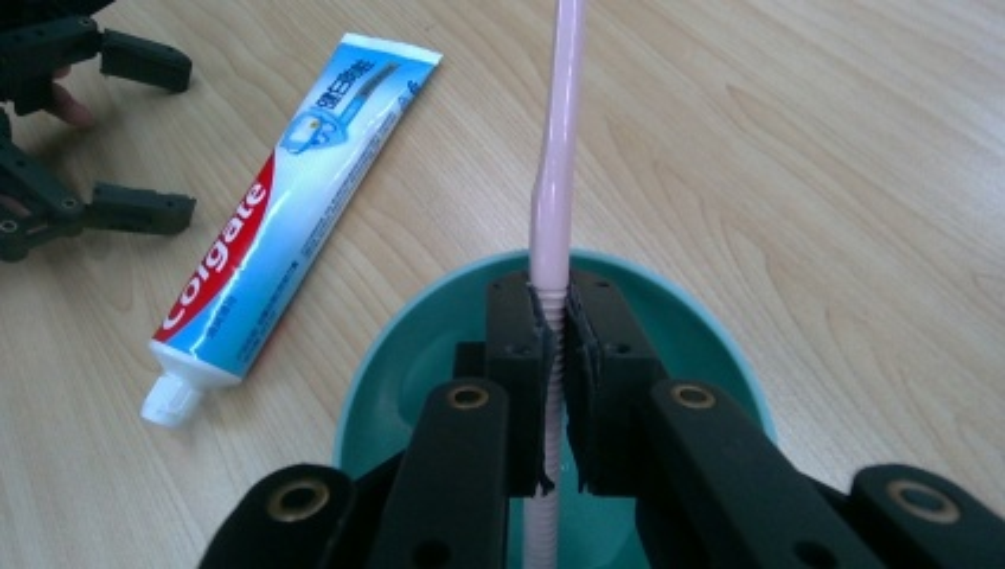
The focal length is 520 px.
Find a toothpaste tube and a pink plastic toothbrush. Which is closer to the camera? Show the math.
Toothpaste tube: at (235, 297), depth ≈ 20.7 cm
Pink plastic toothbrush: at (553, 190), depth ≈ 9.3 cm
Depths: 9.3 < 20.7
Closer to the camera: pink plastic toothbrush
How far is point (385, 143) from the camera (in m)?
0.261
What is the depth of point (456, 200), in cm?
24.2
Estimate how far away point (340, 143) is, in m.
0.236
